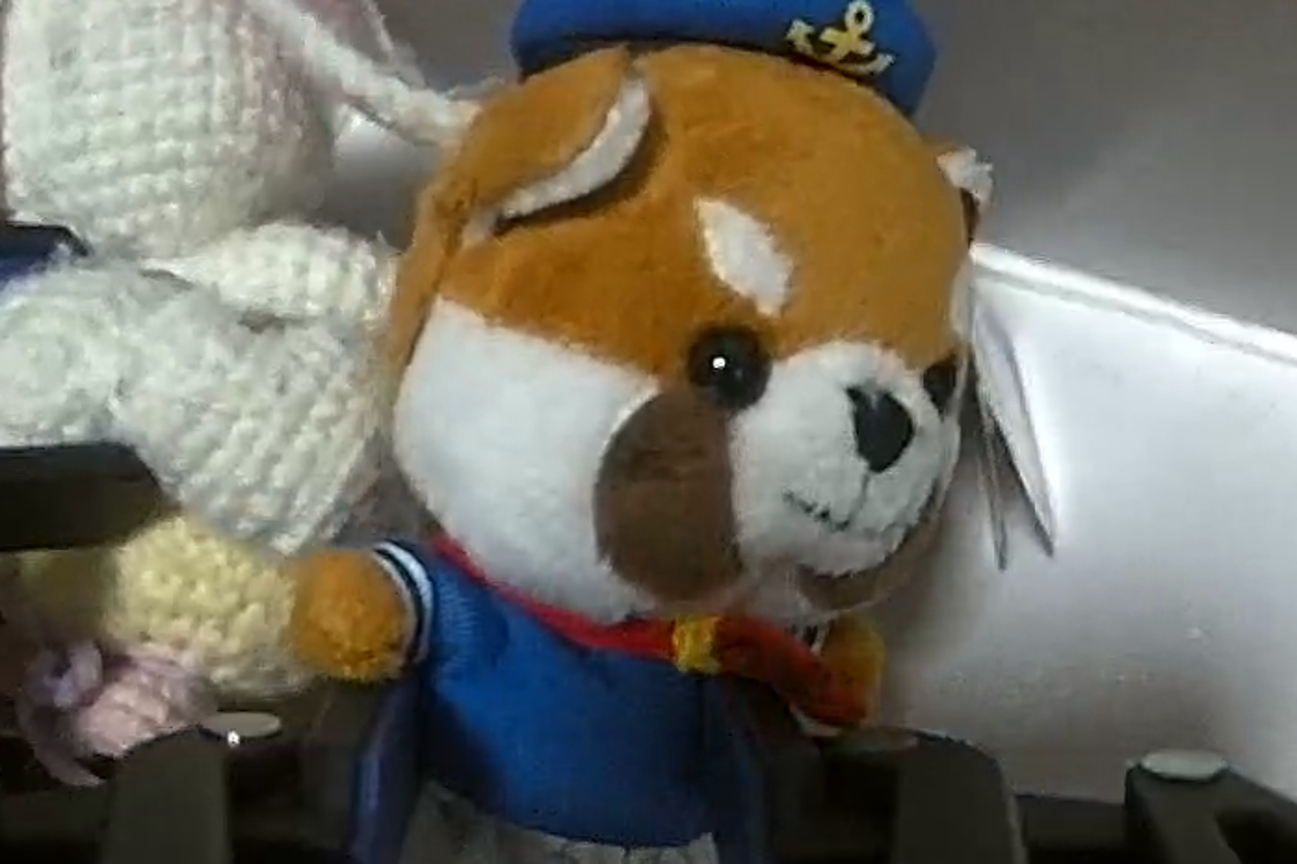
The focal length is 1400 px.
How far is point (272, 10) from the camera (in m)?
0.187
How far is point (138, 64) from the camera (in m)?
0.183
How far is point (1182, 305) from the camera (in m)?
0.216
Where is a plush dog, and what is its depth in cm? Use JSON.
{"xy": [666, 433], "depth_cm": 12.5}
